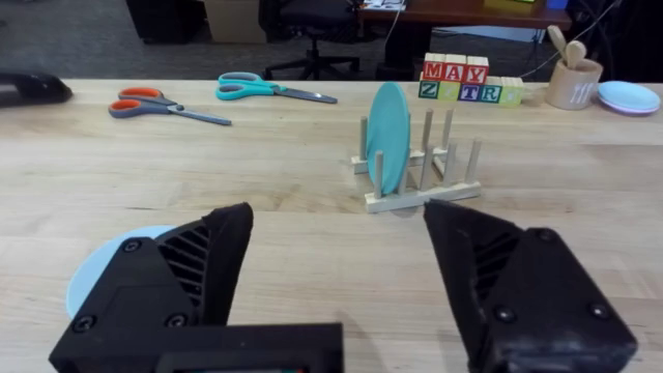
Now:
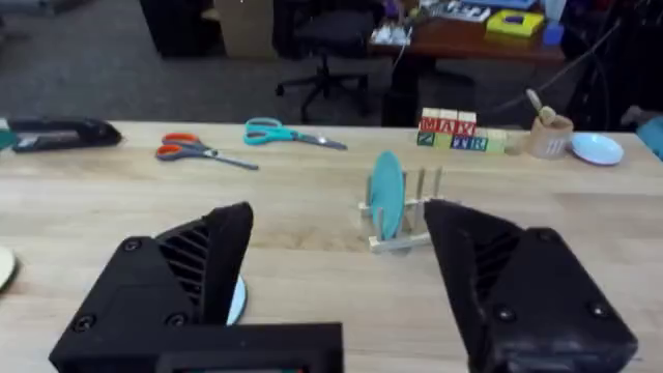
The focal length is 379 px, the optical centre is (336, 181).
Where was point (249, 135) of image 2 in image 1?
[222, 89]
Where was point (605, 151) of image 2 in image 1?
[639, 100]
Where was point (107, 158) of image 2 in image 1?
[51, 116]
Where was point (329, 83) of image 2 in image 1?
[319, 66]
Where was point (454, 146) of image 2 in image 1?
[462, 98]
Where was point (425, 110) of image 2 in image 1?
[428, 55]
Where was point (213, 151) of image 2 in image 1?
[179, 107]
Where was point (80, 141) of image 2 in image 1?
[20, 98]
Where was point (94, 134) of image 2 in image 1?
[39, 88]
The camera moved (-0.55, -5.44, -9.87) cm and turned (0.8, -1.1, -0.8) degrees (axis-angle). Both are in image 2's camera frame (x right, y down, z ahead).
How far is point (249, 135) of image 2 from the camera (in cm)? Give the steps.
Same point in image 1: (222, 89)
Lens distortion: small
With the camera's turn undone = (222, 89) rotated by (-0.8, 1.1, 0.8) degrees = (231, 94)
Disparity in y = 94 − 135 = -41 px
Pixels from centre = 94 − 181 = -87 px
Depth = (focal length × move down − pixels from centre × move ahead) / disparity = (379 × (-5.44) − (-87) × (-9.87)) / (-41) = (-2061.76 − 858.69) / (-41) = -2920.45 / (-41) = 71.2 cm
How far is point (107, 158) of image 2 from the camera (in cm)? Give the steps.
Same point in image 1: (51, 116)
Lens distortion: small
With the camera's turn undone = (51, 116) rotated by (-0.8, 1.1, 0.8) degrees = (64, 118)
Disparity in x = 64 − 107 = -43 px
Pixels from centre = 64 − 336 = -272 px
Depth = (focal length × move right − pixels from centre × move ahead) / disparity = (379 × (-0.55) − (-272) × (-9.87)) / (-43) = (-208.45 − 2684.64) / (-43) = -2893.09 / (-43) = 67.3 cm
